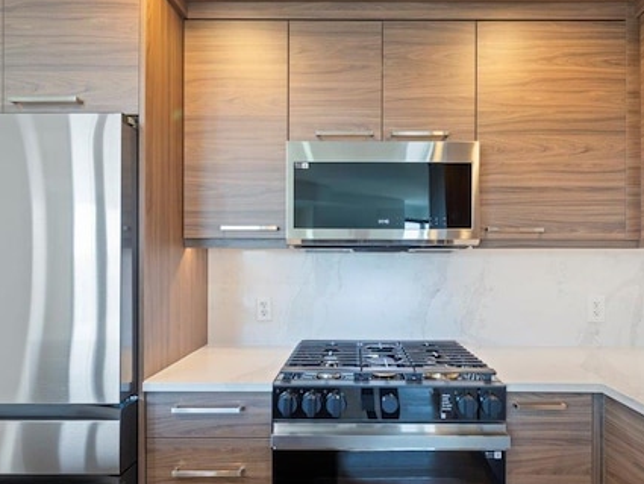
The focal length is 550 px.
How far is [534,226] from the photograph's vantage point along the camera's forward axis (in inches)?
84.4

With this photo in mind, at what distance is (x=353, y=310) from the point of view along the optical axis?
2.47 metres

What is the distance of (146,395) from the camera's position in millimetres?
1833

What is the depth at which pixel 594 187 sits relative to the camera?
2.13 meters

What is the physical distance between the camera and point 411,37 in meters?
2.17

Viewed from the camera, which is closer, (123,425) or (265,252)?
(123,425)

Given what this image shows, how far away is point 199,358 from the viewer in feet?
7.26

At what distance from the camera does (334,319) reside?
8.14ft

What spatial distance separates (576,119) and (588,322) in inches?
35.5

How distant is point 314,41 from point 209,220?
0.81 m

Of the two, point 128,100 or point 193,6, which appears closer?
point 128,100

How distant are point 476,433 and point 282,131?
1.32m

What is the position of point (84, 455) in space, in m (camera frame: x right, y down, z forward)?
(-0.72, 0.65, 1.72)

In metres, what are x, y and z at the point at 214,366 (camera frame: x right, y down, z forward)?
(-0.39, 0.46, 2.06)

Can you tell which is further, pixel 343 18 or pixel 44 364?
pixel 343 18

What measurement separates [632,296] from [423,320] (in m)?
0.94

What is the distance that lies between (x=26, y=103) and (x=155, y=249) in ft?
2.00

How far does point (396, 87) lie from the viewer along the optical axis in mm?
2172

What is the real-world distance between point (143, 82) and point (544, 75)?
149 centimetres

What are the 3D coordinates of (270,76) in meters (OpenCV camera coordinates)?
(-0.20, -0.65, 2.21)

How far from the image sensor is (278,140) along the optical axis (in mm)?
2206
